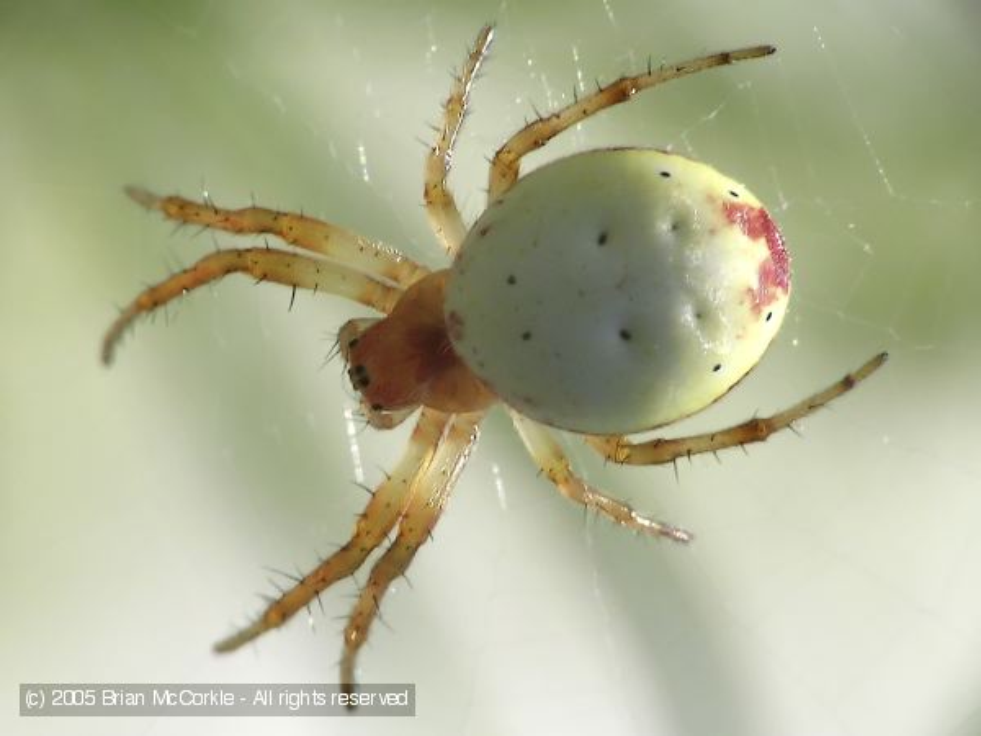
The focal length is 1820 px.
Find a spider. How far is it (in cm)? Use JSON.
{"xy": [527, 321], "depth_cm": 2.7}
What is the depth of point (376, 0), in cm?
4.1
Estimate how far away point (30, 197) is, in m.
0.039
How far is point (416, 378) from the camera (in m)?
0.032
